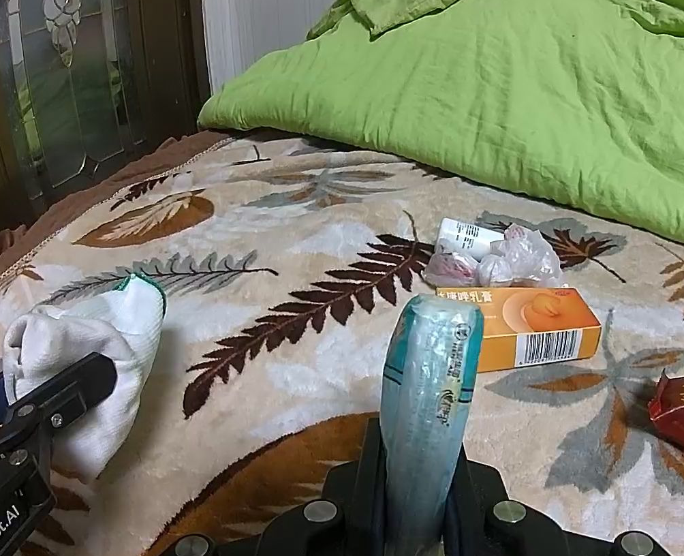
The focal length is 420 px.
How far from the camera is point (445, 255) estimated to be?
0.276 meters

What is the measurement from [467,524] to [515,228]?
0.230 metres

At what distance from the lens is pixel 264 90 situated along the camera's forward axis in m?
0.578

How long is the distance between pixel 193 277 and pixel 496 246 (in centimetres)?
23.0

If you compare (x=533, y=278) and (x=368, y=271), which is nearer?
(x=533, y=278)

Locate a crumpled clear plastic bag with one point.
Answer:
(509, 259)

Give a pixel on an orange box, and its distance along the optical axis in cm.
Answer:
[536, 334], 21.4 cm

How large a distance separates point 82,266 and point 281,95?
0.354 meters

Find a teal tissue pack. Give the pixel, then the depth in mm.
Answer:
(427, 396), 76 mm

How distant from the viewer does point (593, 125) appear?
407 mm

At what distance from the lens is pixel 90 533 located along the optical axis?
0.471ft

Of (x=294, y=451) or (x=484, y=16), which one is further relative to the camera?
(x=484, y=16)

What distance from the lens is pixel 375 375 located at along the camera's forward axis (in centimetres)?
22.8

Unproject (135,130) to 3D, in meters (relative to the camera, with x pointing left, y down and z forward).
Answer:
(0.525, -0.375, 0.917)

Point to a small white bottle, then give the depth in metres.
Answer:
(464,236), 0.298 metres

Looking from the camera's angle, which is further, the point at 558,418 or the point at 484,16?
the point at 484,16

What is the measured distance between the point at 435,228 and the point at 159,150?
0.520m

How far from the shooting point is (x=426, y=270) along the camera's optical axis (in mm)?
296

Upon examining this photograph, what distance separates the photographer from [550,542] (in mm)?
56

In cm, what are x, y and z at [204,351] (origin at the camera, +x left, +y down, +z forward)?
(8.6, 4.3, 24.7)

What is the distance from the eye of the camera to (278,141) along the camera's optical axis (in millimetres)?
597
